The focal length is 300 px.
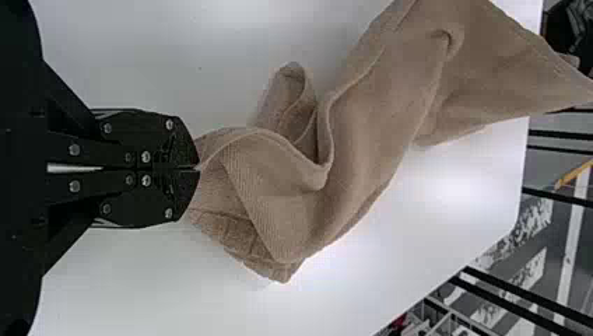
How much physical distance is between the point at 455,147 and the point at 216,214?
41.4cm

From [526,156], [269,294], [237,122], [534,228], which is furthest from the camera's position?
[534,228]

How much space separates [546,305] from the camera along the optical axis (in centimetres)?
158.8

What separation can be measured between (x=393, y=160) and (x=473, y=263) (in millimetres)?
2715

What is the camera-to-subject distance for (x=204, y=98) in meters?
0.263

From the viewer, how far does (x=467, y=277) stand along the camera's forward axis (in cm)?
253.8

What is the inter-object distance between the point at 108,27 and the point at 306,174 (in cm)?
18.4

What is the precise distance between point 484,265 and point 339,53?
9.893 feet

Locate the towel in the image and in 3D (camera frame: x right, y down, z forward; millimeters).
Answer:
[362, 133], at (63, -33, 308)

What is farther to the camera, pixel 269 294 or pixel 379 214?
pixel 379 214

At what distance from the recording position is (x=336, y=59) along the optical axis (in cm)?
33.7

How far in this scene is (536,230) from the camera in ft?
11.070

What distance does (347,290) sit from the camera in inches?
15.87

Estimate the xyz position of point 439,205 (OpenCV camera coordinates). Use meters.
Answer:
(0.231, 0.064, 0.504)

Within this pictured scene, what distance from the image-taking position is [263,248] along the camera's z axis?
285 millimetres

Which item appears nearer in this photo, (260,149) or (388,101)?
(260,149)

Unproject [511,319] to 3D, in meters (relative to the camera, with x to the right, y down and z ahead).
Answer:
(2.372, 1.730, 3.396)

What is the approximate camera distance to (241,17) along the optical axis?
0.886 ft
